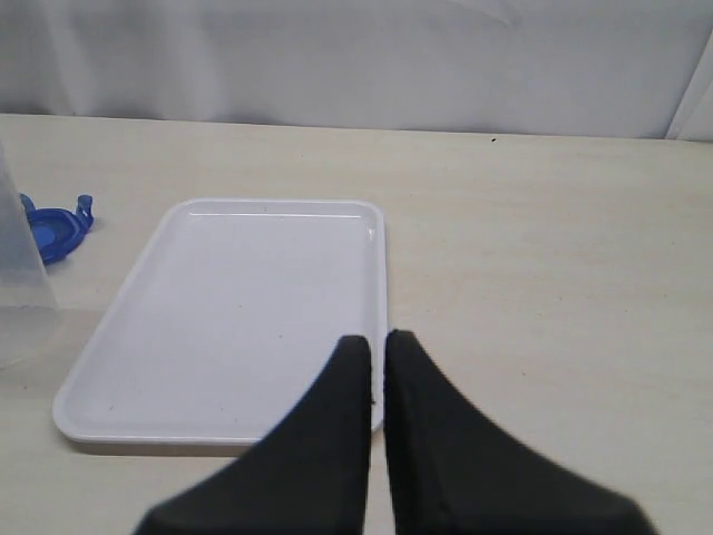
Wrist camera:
* **nearer the camera, the lid at x=56, y=229 or the point at x=256, y=414:** The point at x=256, y=414
* **nearer the camera, the tray at x=235, y=302 or the point at x=489, y=169:** The tray at x=235, y=302
* **nearer the camera, the point at x=441, y=76 or the container at x=20, y=290:** The container at x=20, y=290
* **nearer the camera, the point at x=192, y=407 or the point at x=432, y=116:** The point at x=192, y=407
* **nearer the camera, the point at x=254, y=347 or the point at x=549, y=80:** The point at x=254, y=347
* **Euclidean distance the tray at x=235, y=302 to the container at x=20, y=290:** 14 cm
